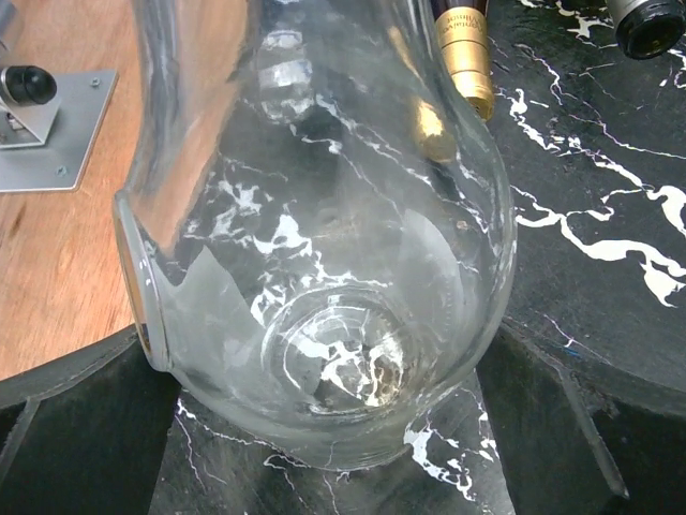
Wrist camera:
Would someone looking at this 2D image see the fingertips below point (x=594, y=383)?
No.

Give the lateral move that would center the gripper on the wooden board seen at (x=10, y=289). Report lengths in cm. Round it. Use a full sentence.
In the left-right direction, the wooden board seen at (x=10, y=289) is displaced from the claw by 18 centimetres to the left.

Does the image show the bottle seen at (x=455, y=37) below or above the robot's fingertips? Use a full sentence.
The bottle seen at (x=455, y=37) appears above the robot's fingertips in the image.

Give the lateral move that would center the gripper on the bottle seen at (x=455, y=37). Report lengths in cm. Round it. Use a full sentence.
In the left-right direction, the bottle seen at (x=455, y=37) is displaced from the claw by 6 centimetres to the right.

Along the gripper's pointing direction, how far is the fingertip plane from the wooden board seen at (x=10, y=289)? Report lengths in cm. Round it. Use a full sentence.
The fingertips would come level with the wooden board seen at (x=10, y=289) after a forward move of 7 centimetres.

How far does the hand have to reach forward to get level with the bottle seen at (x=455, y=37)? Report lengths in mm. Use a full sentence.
Along where the gripper points, the separation between its tips and the bottle seen at (x=455, y=37) is 166 millimetres.

